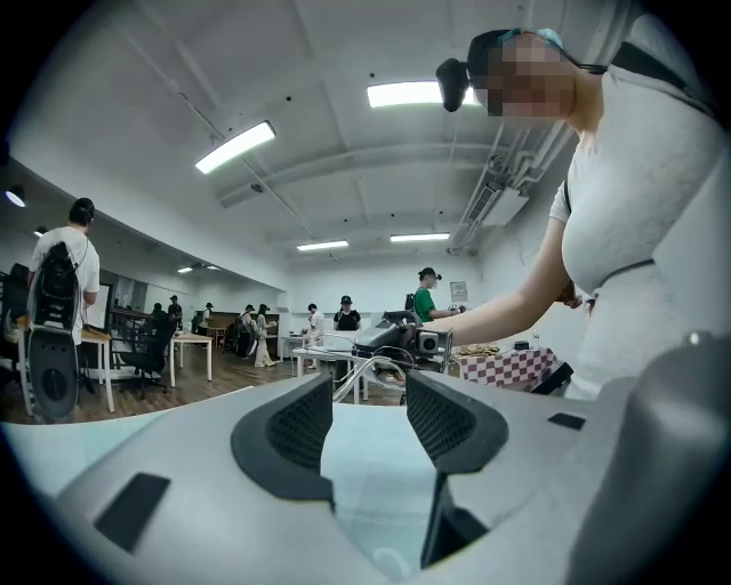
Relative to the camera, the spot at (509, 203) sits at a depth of 2.270 meters.
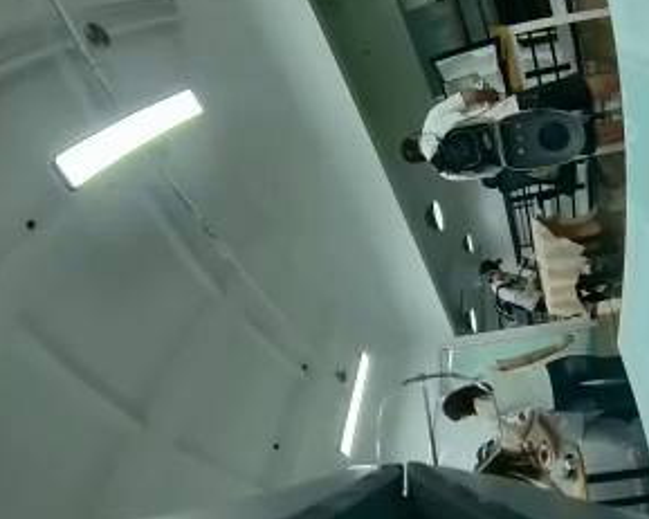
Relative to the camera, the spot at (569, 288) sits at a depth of 2.371 meters.
